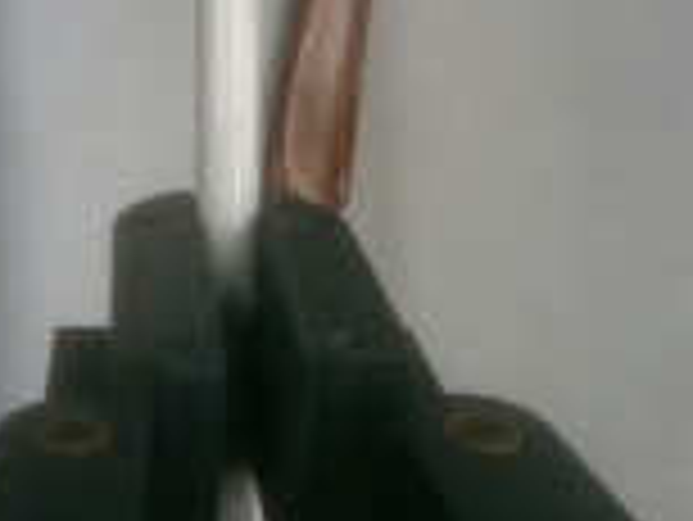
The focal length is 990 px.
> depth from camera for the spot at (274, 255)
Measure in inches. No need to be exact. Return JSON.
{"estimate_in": 3}
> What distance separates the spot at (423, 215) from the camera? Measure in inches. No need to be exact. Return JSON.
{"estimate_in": 8}
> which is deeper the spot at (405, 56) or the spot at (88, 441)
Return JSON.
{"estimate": "spot at (405, 56)"}
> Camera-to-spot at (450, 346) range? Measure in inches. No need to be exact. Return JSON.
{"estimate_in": 8}
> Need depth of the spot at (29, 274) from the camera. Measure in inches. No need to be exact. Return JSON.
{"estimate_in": 7}
